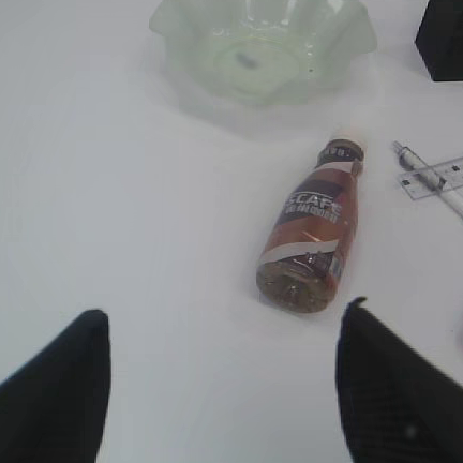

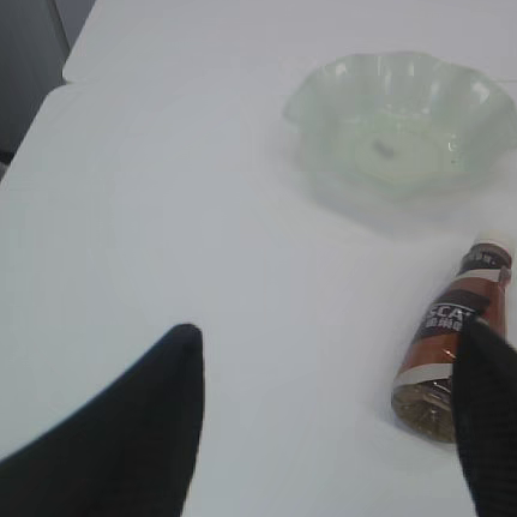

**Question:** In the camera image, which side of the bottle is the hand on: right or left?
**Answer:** left

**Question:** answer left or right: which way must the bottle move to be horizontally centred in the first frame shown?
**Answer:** left

